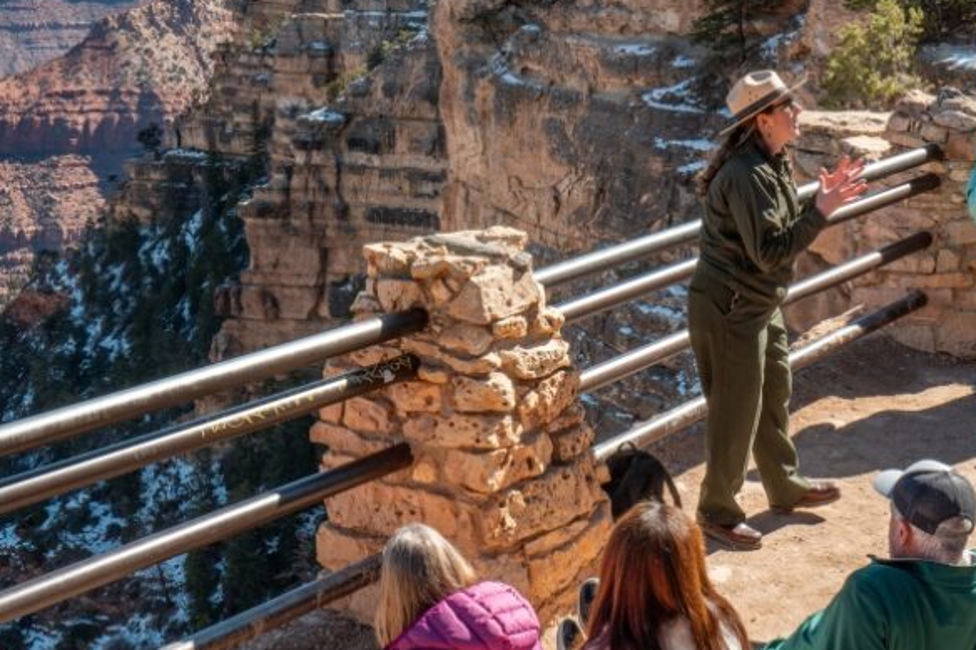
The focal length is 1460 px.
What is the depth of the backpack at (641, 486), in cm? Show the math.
Endpoints: (601, 487), (671, 474)
Actual span ≈ 22.6 cm
Span in pixels = √((671 - 601)² + (487 - 474)²) = 71 px
Distance = focal length · actual span / span in pixels = 1460 · 22.6 / 71 = 464.7 cm
